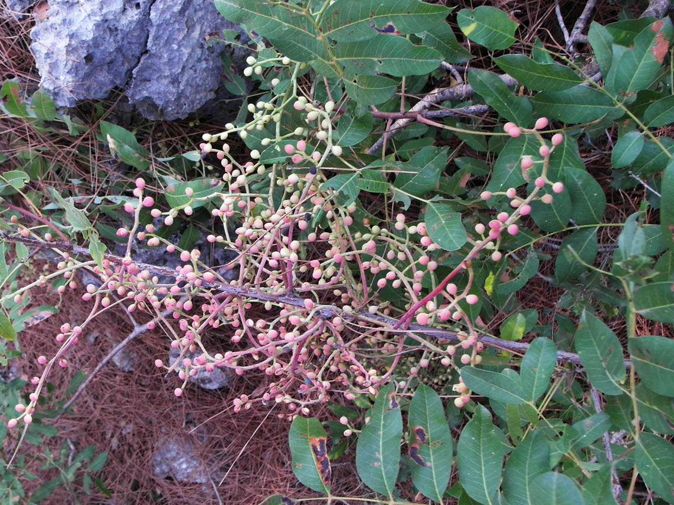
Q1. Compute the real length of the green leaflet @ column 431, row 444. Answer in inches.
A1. 1.8

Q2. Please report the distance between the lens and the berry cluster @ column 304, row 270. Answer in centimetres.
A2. 32.0

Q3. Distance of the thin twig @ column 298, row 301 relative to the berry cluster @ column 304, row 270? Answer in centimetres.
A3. 3.1

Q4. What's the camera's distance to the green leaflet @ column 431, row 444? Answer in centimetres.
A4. 25.7

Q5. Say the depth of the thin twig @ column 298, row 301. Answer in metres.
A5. 0.293

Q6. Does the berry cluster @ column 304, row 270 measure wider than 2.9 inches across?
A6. yes

